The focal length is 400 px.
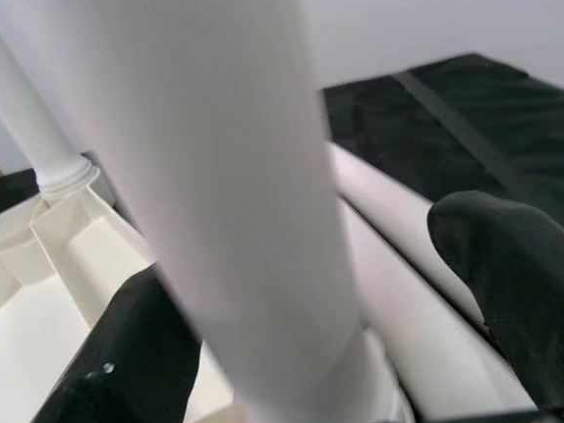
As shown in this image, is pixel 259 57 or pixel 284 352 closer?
pixel 259 57

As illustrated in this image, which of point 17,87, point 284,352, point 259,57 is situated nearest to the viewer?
point 259,57

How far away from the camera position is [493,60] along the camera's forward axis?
0.488m

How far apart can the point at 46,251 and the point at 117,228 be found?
5.1cm

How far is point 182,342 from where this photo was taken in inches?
3.00

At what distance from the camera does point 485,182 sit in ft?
0.998

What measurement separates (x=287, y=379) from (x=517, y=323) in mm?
43

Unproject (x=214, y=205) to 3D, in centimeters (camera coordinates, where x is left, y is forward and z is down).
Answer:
(1.0, 6.2, -0.1)

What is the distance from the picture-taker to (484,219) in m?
0.079

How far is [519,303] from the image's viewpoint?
0.224 feet

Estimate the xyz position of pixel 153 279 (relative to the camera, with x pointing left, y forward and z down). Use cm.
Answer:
(2.4, 7.7, 1.3)

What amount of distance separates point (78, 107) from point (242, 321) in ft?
0.144

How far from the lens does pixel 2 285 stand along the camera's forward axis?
0.289m

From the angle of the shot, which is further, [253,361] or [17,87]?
[17,87]

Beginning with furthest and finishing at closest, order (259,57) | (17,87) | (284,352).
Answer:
(17,87)
(284,352)
(259,57)

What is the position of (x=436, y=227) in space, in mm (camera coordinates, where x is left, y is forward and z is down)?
(-38, 97, 4)

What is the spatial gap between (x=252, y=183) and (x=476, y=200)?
5.4 cm

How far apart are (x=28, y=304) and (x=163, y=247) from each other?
28.1cm

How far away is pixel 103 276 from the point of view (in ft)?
0.899

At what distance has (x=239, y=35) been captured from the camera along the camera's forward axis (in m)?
0.051

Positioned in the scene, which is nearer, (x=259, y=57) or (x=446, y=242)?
(x=259, y=57)

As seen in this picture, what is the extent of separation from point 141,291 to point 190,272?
0.55 inches

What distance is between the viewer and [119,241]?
0.308 metres
